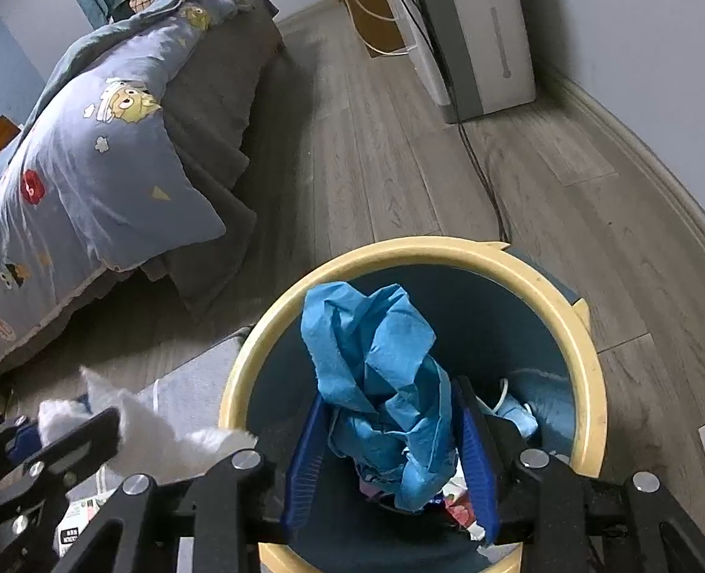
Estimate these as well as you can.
Give me the range from the camera to the spot at pixel column 645, row 70. Measure in cm. Digits only.
=> 35.8
Looking at this photo, what's the depth of the bed at pixel column 108, row 155? Measure in cm. Digits only.
=> 48.9
Quick one: depth of the crumpled blue paper at pixel column 383, row 382? Measure in cm. Digits only.
=> 10.0
depth of the spot at pixel column 293, row 208 relative to the spot at pixel column 464, row 159, how much more
Measure in cm. Digits only.
=> 13.0
depth of the spot at pixel column 629, row 372
Measure in cm. Digits only.
=> 37.0
please estimate depth for the spot at pixel column 603, row 240
Measure in cm. Digits only.
=> 48.3
From the camera's point of view, which is nearer: the spot at pixel column 293, row 16 or the spot at pixel column 427, row 244?
=> spot at pixel column 427, row 244
Could you work out the distance between the crumpled blue paper at pixel column 383, row 382 and the bed at pixel column 108, row 155? Measure in cm. Digits only.
=> 61.1
